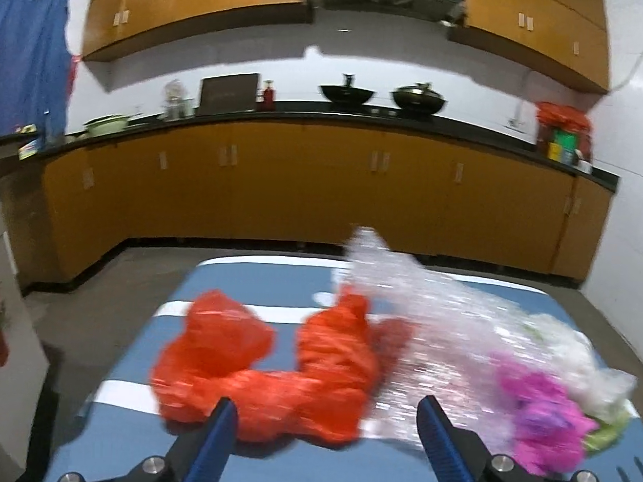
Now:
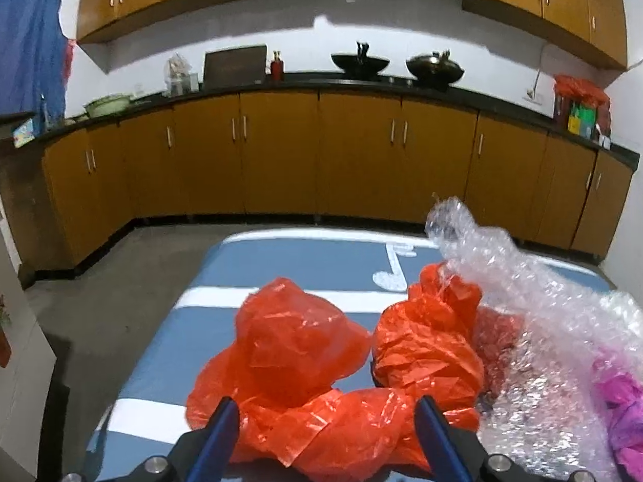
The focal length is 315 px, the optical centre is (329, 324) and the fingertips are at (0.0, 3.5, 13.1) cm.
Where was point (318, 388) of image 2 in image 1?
[238, 366]
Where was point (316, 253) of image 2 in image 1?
[267, 275]
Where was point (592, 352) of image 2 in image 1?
[486, 352]
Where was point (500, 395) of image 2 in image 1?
[391, 384]
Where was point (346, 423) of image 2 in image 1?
[253, 390]
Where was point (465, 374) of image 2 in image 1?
[355, 364]
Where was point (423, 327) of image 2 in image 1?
[329, 329]
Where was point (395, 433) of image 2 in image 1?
[294, 404]
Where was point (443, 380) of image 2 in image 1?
[335, 368]
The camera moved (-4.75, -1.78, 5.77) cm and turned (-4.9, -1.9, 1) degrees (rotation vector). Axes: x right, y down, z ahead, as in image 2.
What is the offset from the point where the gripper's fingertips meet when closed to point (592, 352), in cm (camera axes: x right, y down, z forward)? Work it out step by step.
Match in image 1: (486, 352)
Lens distortion: too large to triangulate
Depth ≈ 14.7 cm
Right of the camera ≈ 16.6 cm
Down from the camera ≈ 1.7 cm
From the fingertips = (right, down, depth) − fingertips = (16.6, 1.7, 14.7) − (0.0, 3.5, 13.1) = (16.6, -1.8, 1.6) cm
Between the fingers? no
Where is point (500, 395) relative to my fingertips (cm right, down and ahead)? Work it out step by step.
Match in image 1: (391, 384)
Lens distortion: too large to triangulate
Depth ≈ 16.2 cm
Right of the camera ≈ 10.0 cm
Down from the camera ≈ 4.2 cm
From the fingertips = (right, down, depth) − fingertips = (10.0, 4.2, 16.2) − (0.0, 3.5, 13.1) = (10.0, 0.7, 3.1) cm
Between the fingers? no
